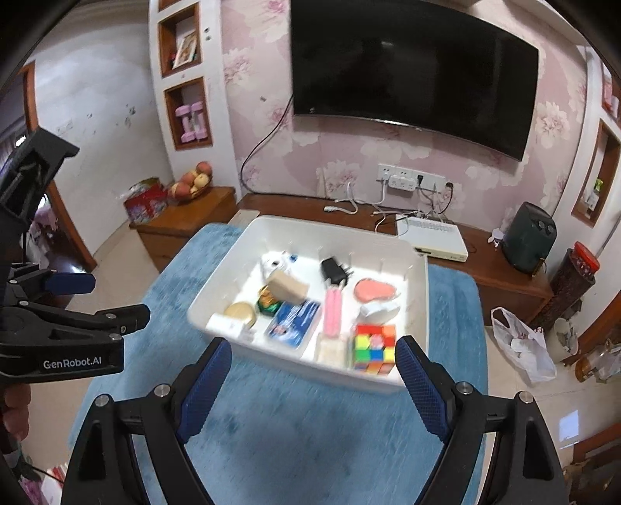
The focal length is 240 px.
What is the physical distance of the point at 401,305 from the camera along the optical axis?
15.33 inches

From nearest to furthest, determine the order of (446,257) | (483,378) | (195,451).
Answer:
(195,451), (483,378), (446,257)

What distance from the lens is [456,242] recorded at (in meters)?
0.899

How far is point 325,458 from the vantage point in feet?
0.766

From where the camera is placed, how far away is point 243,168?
46.25 inches

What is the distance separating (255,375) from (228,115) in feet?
3.623

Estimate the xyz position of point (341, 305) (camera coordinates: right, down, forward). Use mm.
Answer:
(42, 49, 377)

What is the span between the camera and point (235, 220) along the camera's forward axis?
109.8cm

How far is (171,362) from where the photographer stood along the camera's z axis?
1.040 feet

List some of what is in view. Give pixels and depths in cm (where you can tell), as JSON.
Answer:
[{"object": "black charger", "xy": [334, 270], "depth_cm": 41.6}, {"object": "wall-mounted television", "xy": [411, 78]}, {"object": "colourful puzzle cube", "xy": [375, 348], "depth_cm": 28.4}, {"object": "wooden block", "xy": [289, 288], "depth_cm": 33.0}, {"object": "white bin", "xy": [295, 369], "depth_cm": 28.7}, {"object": "pink bar", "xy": [334, 311], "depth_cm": 36.7}]

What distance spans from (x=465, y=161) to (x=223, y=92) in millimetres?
1147

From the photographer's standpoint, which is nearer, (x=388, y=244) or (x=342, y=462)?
(x=342, y=462)

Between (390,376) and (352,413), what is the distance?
7.5 centimetres

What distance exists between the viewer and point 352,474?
0.216 metres

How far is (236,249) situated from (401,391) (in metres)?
0.337

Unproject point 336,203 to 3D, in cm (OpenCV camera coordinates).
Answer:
(11.1, -35.8, 116.8)

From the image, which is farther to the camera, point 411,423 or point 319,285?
point 319,285

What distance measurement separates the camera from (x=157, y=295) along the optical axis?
40.9cm
